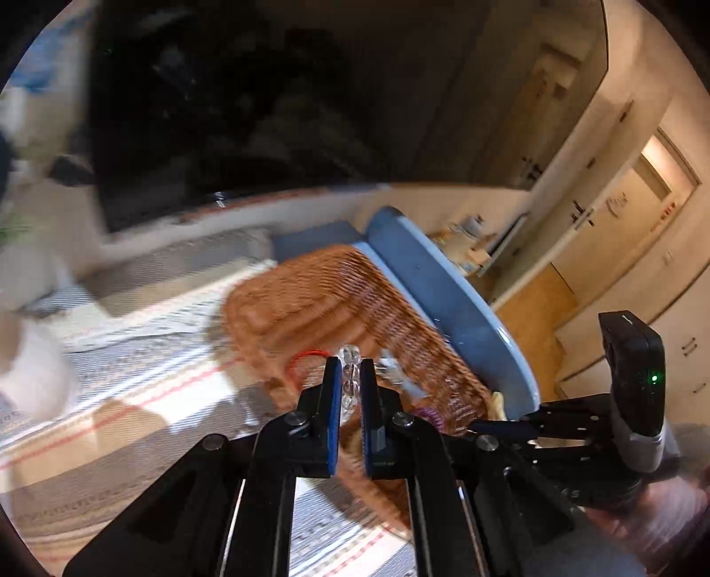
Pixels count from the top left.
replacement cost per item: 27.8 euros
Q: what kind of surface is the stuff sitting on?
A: a table with a striped cloth
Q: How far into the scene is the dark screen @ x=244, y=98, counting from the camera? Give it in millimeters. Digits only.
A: 113
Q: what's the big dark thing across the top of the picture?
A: a dark screen, like a tv
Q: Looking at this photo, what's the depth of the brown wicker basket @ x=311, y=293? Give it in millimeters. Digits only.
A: 334
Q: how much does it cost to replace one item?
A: it costs 27.8 euros to replace one item.
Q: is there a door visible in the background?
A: yes, there's a door in the background.
